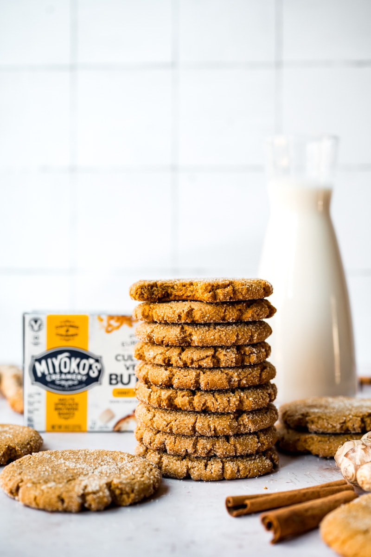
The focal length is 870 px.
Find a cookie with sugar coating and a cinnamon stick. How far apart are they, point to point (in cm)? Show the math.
Cookie with sugar coating: at (211, 465), depth ~ 44.7 cm
Cinnamon stick: at (282, 497), depth ~ 40.6 cm
Gap across the image ~ 3.3 cm
Depth gap = 44.7 - 40.6 = 4.1 cm
Straight-line distance = sqrt(gap across the image**2 + depth gap**2) = sqrt(3.3**2 + 4.1**2) = 5.3 cm
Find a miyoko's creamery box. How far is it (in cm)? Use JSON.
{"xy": [79, 372], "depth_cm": 53.6}
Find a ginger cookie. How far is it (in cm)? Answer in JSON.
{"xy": [206, 420], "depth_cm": 44.2}
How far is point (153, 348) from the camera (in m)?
0.457
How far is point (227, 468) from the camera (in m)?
0.446
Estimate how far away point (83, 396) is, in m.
0.537
